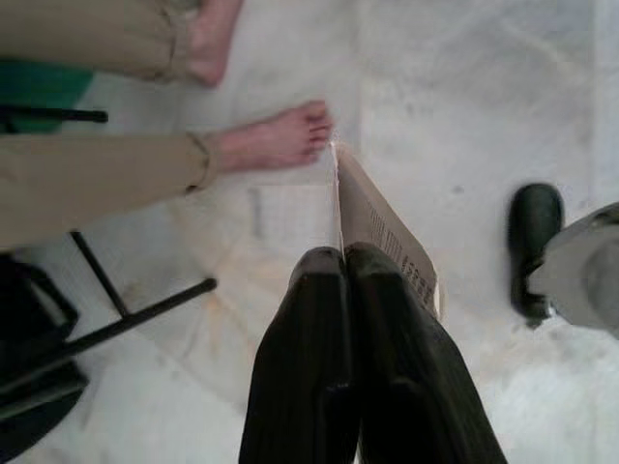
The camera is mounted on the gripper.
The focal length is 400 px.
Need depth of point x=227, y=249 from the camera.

Close to 0.744 metres.

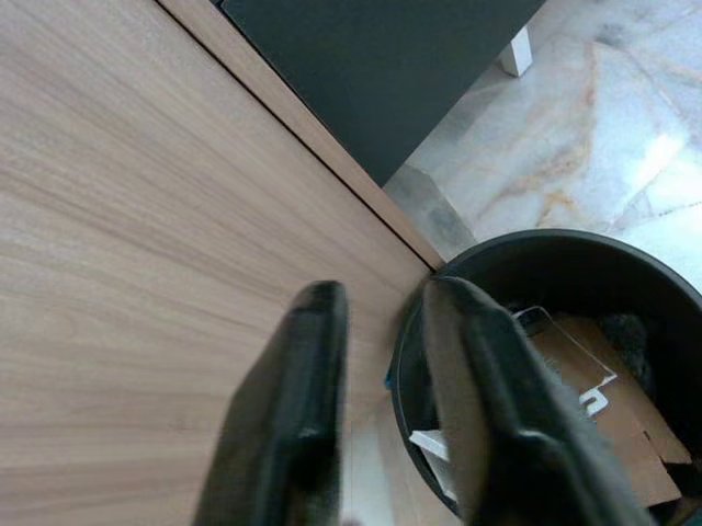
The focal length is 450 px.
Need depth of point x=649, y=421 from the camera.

Close to 0.443 metres.

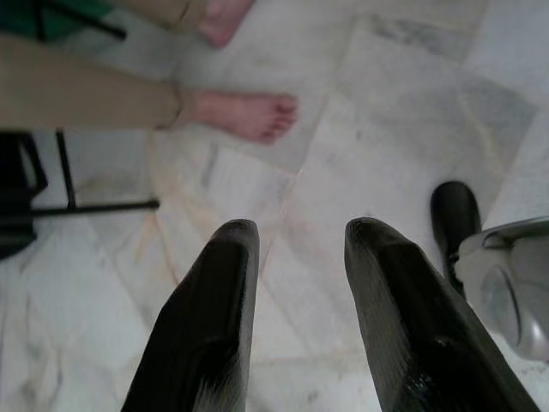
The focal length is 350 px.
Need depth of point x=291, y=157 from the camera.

Close to 0.680 metres.

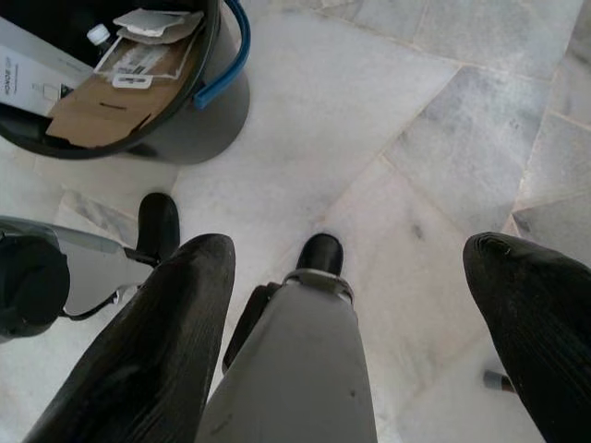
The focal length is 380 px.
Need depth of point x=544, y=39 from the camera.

Close to 0.569 metres.

